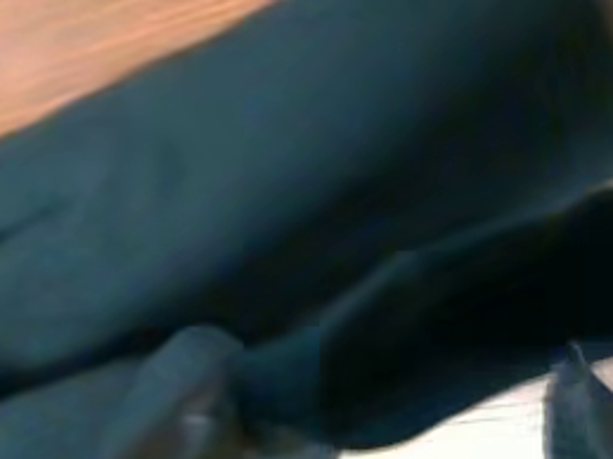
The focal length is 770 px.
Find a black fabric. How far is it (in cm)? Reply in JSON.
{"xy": [403, 114], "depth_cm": 32.1}
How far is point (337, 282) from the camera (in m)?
0.323
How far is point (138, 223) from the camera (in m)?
0.361
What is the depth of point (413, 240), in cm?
31.3
